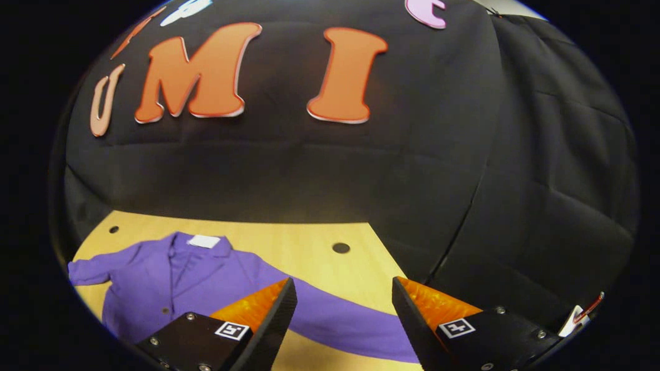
less depth (the table seen at (314, 239) vs point (285, 266)): point (285, 266)
point (391, 157) behind point (355, 90) (depth): 5.0 in
real distance point (285, 266) to point (391, 157): 18.0 in
point (418, 56) camera depth: 16.3 in
distance from camera to point (283, 258): 19.4 in
